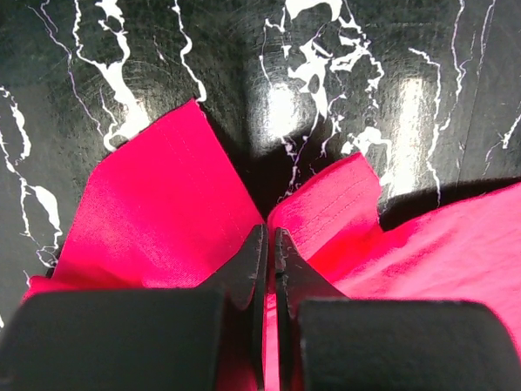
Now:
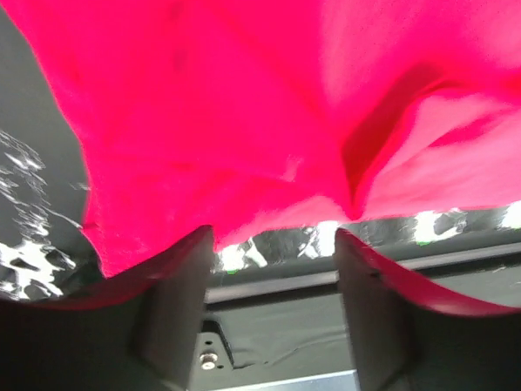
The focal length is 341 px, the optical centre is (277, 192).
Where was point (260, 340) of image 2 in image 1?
out of view
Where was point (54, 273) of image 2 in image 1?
out of view
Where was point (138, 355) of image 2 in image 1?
on the gripper
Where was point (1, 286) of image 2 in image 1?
out of view
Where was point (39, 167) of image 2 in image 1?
out of view
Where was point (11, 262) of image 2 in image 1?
out of view
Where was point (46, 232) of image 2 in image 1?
out of view
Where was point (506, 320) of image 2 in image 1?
on the gripper
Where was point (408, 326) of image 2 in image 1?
on the gripper
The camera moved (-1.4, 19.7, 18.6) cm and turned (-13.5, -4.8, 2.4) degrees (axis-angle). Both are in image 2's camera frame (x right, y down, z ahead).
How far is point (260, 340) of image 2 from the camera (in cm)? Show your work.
Match in image 1: out of view, so can't triangulate
Depth by eye: about 27.9 cm
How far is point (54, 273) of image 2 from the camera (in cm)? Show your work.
Match in image 1: out of view, so can't triangulate
Depth by eye: about 21.3 cm
